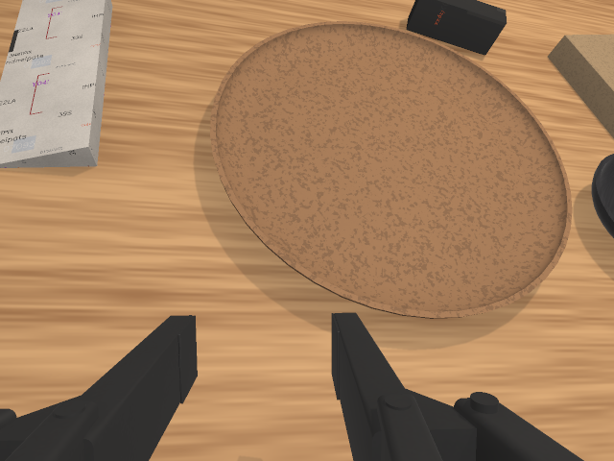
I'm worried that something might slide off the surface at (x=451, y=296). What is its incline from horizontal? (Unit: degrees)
24
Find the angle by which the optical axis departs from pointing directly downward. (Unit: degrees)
31
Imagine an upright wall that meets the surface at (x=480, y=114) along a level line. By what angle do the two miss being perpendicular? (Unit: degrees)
0
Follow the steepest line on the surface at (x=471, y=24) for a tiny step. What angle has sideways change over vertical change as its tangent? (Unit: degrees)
0
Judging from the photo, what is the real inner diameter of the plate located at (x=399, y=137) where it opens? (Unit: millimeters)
210
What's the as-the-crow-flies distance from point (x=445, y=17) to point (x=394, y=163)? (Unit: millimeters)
148
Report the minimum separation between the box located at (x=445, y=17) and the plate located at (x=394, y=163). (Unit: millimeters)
29
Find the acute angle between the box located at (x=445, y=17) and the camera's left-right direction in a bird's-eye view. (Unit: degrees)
13
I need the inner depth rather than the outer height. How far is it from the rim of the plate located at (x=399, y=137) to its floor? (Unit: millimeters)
12
